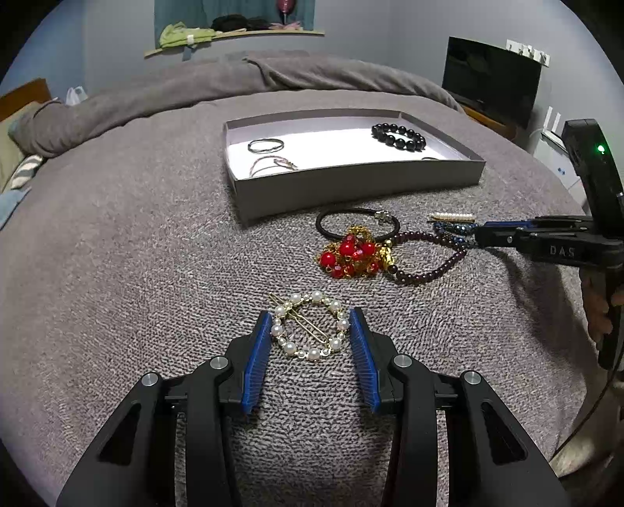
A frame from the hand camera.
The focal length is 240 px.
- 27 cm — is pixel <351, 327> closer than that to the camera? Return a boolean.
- True
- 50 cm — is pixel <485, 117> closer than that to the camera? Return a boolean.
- False
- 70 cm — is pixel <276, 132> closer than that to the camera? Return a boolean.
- True
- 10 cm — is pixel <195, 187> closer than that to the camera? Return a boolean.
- False
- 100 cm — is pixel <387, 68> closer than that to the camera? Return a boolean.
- True
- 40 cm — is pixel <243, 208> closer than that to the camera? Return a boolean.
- True
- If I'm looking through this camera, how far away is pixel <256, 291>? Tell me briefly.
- Depth: 13.8 cm.
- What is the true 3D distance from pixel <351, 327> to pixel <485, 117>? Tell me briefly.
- Somewhere around 145.0 cm.
